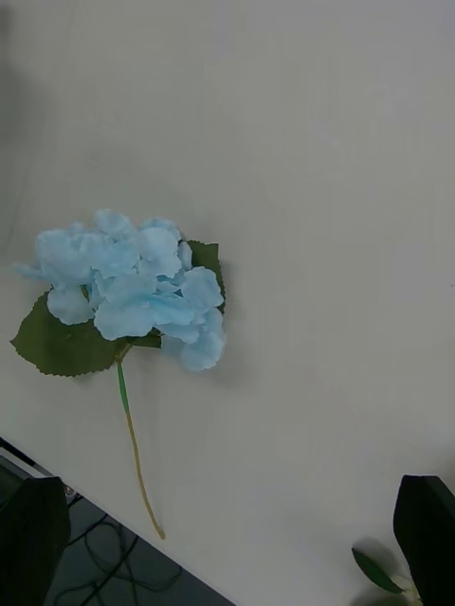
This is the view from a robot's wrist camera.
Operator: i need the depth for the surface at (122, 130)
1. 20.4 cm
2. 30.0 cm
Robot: 2. 30.0 cm
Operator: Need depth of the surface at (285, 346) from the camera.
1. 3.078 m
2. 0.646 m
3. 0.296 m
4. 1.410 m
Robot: 3. 0.296 m
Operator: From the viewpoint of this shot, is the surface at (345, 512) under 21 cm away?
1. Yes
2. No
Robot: 2. No
